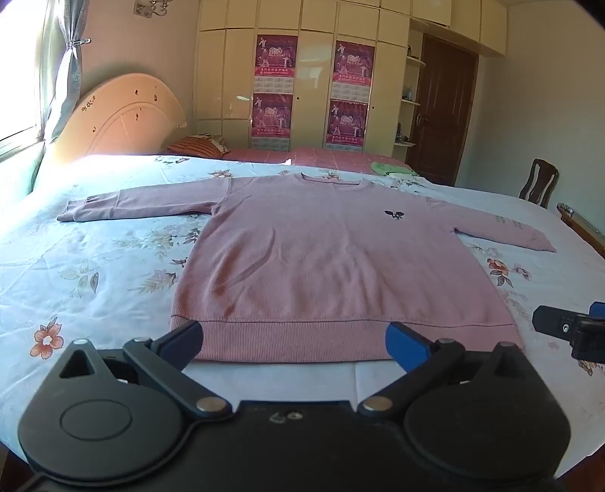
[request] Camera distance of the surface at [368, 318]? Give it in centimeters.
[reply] 32.6
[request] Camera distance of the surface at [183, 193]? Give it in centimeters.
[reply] 59.7
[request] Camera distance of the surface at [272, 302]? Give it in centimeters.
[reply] 33.9
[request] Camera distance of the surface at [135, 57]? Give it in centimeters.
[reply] 123.9
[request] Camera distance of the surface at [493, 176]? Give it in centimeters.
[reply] 259.7
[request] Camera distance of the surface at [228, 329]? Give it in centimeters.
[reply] 29.8
